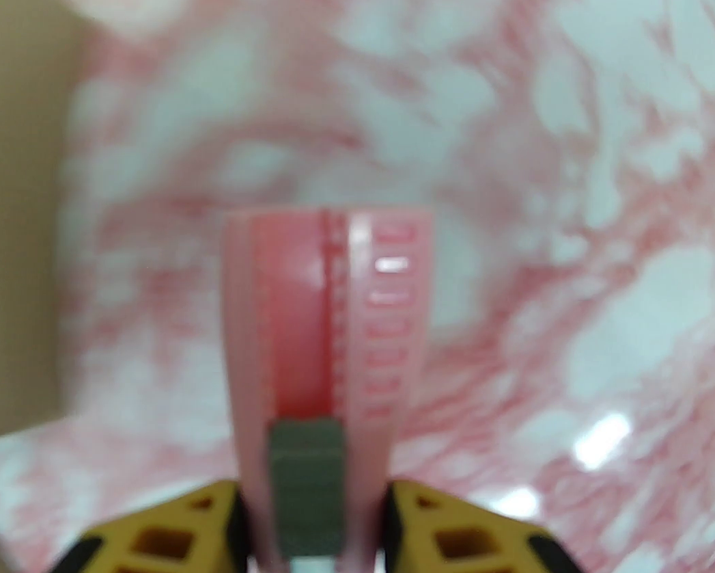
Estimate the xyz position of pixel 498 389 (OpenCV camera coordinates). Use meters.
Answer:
(0.054, 0.039, 0.163)

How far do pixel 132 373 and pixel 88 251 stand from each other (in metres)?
0.07

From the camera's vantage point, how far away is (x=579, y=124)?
0.513 feet

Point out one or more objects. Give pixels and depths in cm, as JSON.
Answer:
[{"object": "pink utility knife", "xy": [324, 334], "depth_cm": 7.0}]

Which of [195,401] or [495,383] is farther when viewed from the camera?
[195,401]

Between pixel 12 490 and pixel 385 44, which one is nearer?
pixel 385 44

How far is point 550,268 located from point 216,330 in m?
0.14

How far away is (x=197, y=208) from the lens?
18.6 cm

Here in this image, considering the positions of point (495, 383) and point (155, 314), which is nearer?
point (495, 383)

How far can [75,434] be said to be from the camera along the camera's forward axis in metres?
0.20

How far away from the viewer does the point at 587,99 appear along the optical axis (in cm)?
15.5

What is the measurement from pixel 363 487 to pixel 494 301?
0.10 metres

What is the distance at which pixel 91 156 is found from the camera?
199mm

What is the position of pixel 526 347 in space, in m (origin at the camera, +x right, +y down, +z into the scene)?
(0.064, 0.023, 0.161)

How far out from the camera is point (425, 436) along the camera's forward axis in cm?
16.8

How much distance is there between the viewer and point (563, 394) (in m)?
0.16

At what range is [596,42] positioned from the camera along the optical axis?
153 millimetres

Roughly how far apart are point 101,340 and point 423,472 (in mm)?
162
